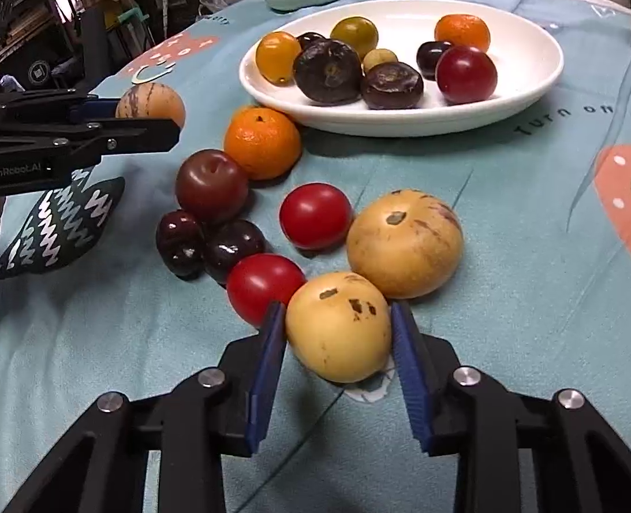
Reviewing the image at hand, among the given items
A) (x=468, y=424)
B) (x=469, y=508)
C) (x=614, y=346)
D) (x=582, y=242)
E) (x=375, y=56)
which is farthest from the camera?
(x=375, y=56)

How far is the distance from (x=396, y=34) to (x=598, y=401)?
0.336 meters

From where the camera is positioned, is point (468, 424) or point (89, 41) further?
point (89, 41)

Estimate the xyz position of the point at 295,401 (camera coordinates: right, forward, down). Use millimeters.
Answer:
(-8, 126, 55)

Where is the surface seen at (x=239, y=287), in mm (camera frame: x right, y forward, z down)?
(-29, 134, 12)

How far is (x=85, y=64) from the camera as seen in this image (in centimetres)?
159.5

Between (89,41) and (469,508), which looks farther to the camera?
(89,41)

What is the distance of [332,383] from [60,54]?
15.268 feet

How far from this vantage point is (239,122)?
0.615ft

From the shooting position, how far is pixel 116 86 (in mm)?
373

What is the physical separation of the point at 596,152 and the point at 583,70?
137 millimetres

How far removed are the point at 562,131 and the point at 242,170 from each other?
0.197 metres

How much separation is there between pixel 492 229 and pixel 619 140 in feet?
0.432

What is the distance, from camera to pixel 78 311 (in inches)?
6.62

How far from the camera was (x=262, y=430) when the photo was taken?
78 mm

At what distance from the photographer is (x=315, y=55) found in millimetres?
203

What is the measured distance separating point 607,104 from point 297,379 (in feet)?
0.934

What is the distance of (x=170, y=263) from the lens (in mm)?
161

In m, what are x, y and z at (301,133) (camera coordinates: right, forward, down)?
(-0.010, 0.218, -0.079)

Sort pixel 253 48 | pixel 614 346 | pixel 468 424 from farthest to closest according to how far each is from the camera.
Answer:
1. pixel 253 48
2. pixel 614 346
3. pixel 468 424

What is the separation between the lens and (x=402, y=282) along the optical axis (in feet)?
0.407

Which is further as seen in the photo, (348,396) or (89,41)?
(89,41)

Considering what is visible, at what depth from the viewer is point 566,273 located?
12.6cm
